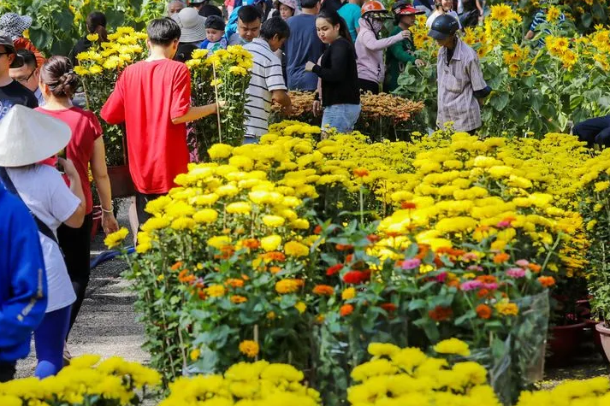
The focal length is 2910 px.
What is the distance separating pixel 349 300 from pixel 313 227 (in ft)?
10.9

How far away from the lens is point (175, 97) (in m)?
17.5

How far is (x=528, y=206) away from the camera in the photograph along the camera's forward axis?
12.4 m

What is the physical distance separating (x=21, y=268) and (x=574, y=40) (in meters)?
19.2

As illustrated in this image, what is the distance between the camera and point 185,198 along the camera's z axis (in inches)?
468

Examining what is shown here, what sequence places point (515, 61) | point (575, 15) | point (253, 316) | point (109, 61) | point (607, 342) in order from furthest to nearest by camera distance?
point (575, 15) > point (515, 61) > point (109, 61) > point (607, 342) > point (253, 316)

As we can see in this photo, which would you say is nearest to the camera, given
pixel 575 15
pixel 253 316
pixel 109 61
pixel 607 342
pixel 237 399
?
pixel 237 399

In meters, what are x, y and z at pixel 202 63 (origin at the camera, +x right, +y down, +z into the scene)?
(-0.69, -0.94, 19.69)

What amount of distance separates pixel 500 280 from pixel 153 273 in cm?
220

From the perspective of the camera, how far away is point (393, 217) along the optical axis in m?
11.4

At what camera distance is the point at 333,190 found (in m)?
14.1

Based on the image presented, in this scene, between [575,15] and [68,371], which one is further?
[575,15]

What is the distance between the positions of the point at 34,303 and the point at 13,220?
10.5 inches

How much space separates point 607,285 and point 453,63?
810 centimetres

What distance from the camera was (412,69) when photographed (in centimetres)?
2774

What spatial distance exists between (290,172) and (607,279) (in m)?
2.24

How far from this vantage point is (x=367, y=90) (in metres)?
27.4

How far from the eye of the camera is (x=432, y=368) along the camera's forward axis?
7887 mm

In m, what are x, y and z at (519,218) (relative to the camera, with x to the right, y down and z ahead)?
(0.82, 0.06, 11.17)

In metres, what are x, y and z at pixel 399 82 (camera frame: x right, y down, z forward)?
(0.89, -1.14, 27.52)

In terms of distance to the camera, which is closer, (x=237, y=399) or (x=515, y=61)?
(x=237, y=399)

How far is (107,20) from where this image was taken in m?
27.1

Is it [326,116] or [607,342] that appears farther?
[326,116]
